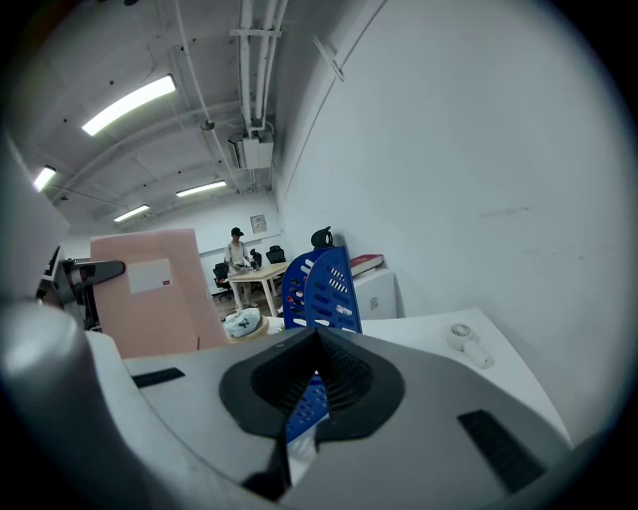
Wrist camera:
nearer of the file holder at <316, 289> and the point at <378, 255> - The file holder at <316, 289>.
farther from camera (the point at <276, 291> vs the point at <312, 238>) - The point at <276, 291>.
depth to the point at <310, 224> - 2.03 m.
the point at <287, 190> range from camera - 2.89 m.
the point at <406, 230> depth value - 0.66 m.
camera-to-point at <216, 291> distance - 4.44 m.
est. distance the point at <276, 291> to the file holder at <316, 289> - 3.58 m.
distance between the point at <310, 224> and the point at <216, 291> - 4.38 m.
